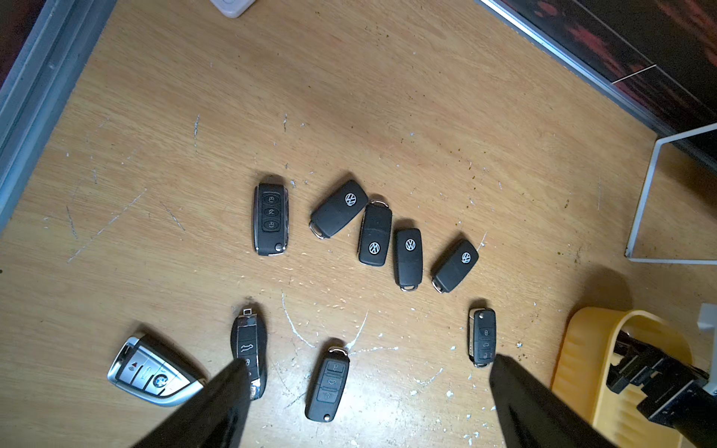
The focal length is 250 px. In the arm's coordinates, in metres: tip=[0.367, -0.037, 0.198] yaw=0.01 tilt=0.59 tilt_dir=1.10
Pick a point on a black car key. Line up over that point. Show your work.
Black car key: at (342, 206)
Spot straight below the gripper: (315, 284)
Error right in the picture ≈ 0.026 m
Error up in the picture ≈ 0.080 m
Picture right, in the arm's axes = (cos(yaw), sin(yaw)) = (cos(0.01), sin(0.01)) = (1.000, 0.010)
Picture up, in the arm's axes = (-sin(yaw), cos(yaw)) = (-0.010, 1.000)
Move = error right · picture right + error up · picture up = 0.026 · (1.000, 0.010) + 0.080 · (-0.010, 1.000) = (0.025, 0.080) m
New position = tip + move = (0.367, -0.037) + (0.025, 0.080) = (0.392, 0.043) m
Distance to move = √(0.025² + 0.080²) = 0.084 m
Already lined up (within 0.02 m)? 0.084 ≥ 0.02, so no
